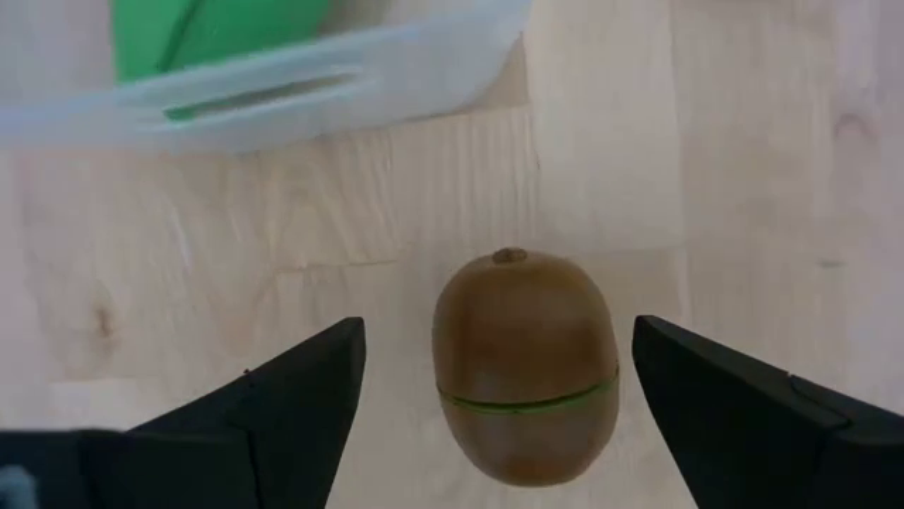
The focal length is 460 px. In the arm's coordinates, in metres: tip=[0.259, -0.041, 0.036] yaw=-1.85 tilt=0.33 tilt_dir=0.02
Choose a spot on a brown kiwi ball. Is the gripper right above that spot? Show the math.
Brown kiwi ball: at (526, 364)
Spot straight below the gripper: (499, 332)
Gap right in the image ≈ 0.007 m
Gap up in the image ≈ -0.007 m
Image right, in the arm's axes = (cos(yaw), sin(yaw)) = (cos(-1.85), sin(-1.85)) = (-0.276, -0.961)
Image up, in the arm's axes = (-sin(yaw), cos(yaw)) = (0.961, -0.276)
Move = gap right · image right + gap up · image up = 0.007 · (-0.276, -0.961) + (-0.007) · (0.961, -0.276) = (-0.009, -0.005) m
New position = tip + move = (0.259, -0.041) + (-0.009, -0.005) = (0.250, -0.046) m
Length of the move = √((-0.009)² + (-0.005)²) = 0.010 m
Lined up (within 0.02 m)? 0.010 < 0.02, so yes
